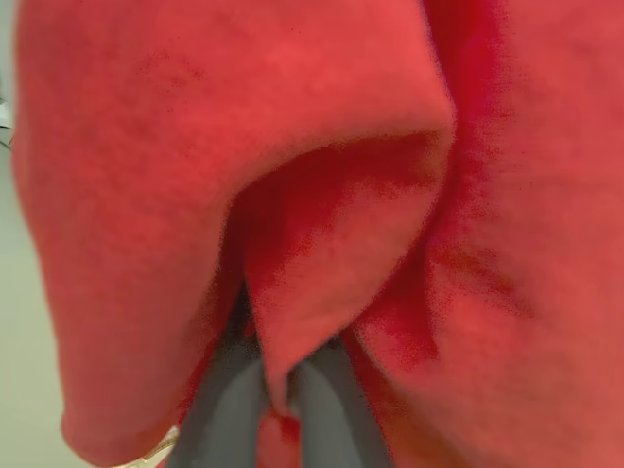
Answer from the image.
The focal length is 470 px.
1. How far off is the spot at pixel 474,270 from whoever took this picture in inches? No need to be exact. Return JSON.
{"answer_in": 3}
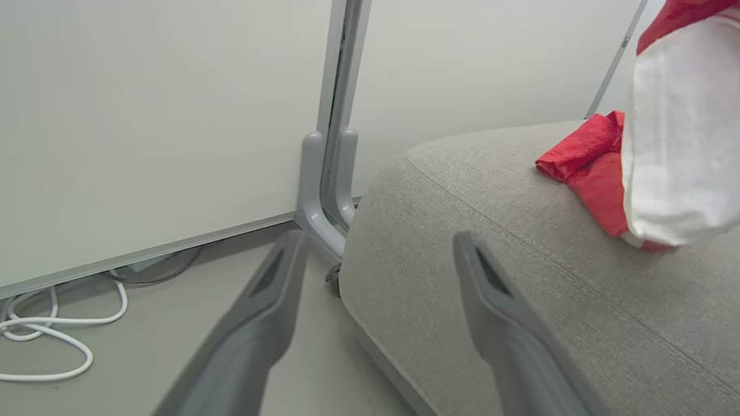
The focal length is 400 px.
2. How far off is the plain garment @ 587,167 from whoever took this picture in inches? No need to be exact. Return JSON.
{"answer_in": 15}
